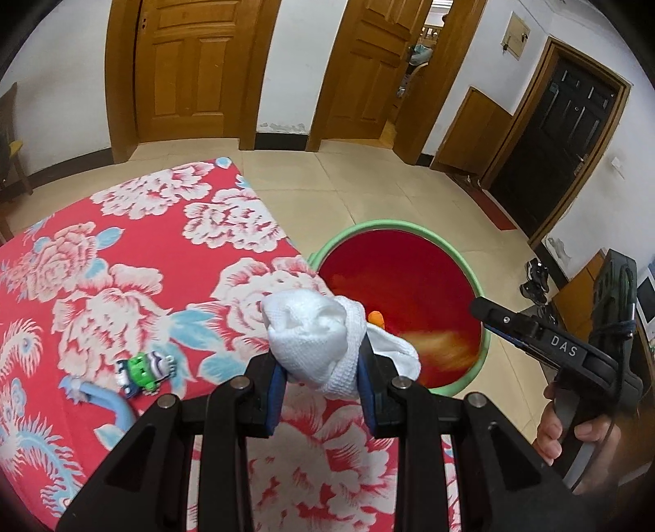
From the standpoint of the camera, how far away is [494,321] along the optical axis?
0.535 ft

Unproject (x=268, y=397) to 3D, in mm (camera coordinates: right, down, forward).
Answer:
(-18, 40, 72)

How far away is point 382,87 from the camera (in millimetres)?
1661

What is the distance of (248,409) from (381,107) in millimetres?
2374

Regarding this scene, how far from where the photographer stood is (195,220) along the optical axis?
9.45 inches

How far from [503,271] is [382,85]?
1715 mm

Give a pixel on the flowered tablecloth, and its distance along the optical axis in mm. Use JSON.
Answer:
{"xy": [122, 262], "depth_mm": 186}

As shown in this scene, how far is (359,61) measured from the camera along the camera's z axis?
134.9 centimetres

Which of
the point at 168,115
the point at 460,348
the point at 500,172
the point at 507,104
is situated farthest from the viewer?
the point at 500,172

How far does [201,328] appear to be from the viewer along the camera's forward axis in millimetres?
173

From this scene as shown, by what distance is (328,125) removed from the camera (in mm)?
1713

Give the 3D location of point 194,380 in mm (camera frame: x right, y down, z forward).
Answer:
(-91, 77, 147)

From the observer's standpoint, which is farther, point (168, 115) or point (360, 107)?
point (360, 107)

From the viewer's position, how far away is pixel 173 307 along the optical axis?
0.578ft

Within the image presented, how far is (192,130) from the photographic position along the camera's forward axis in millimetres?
1384

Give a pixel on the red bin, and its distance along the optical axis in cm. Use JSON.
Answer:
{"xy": [409, 228], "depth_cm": 34.3}

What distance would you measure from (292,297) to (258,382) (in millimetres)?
37

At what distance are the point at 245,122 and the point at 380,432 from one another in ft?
5.38

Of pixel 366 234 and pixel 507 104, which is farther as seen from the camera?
pixel 507 104

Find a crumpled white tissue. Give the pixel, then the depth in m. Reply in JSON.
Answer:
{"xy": [315, 339], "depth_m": 0.086}
